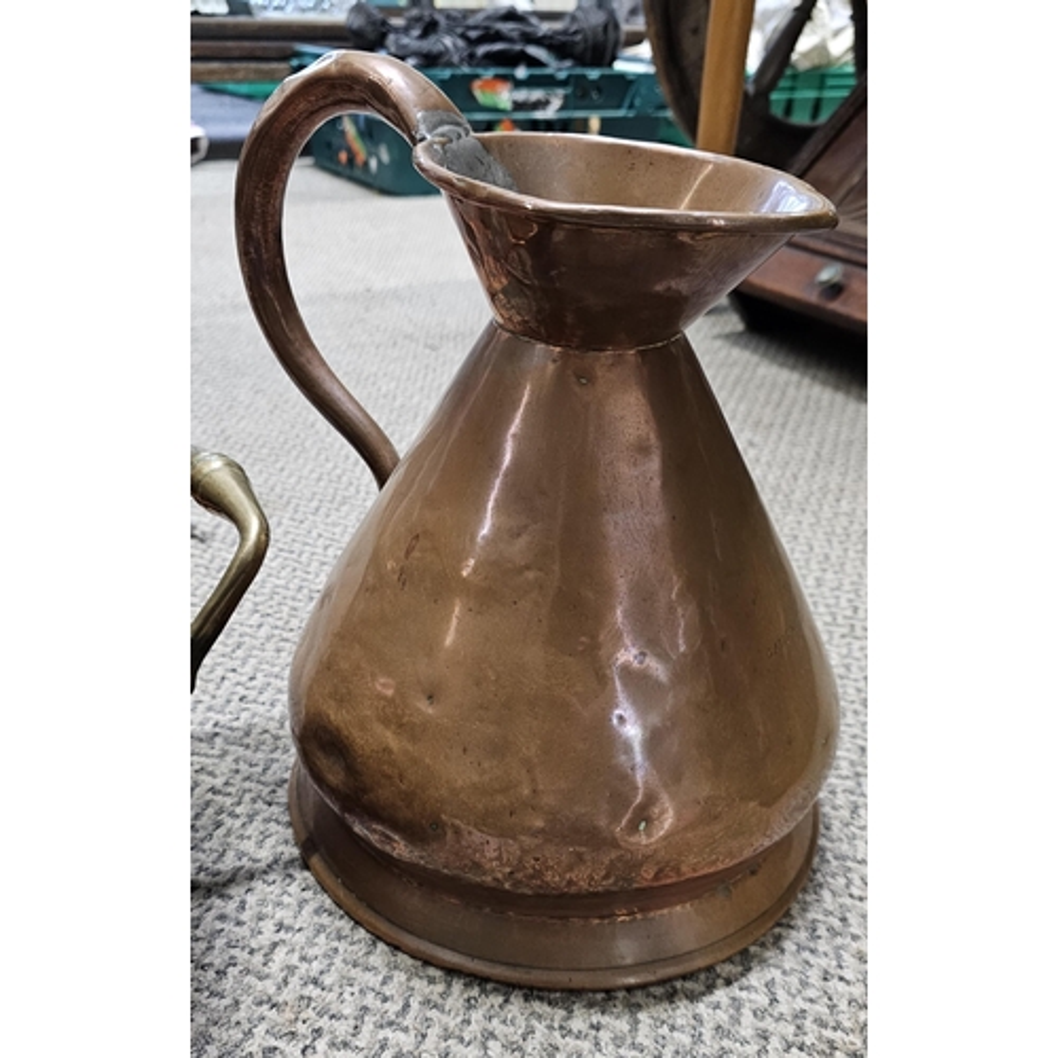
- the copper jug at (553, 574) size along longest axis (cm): 29.8
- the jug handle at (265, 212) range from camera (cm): 68.1
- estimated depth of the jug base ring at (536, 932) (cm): 65.2
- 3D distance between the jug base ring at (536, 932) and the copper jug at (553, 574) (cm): 13.3
